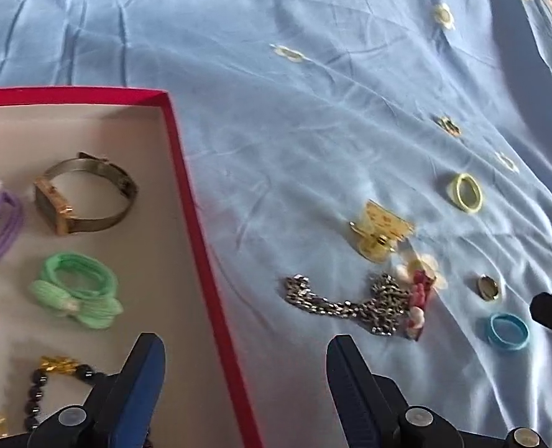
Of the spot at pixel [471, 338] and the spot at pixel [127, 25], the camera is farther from the spot at pixel [127, 25].
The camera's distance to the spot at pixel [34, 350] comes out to 5.9 inches.
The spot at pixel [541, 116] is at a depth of 23.5 inches.
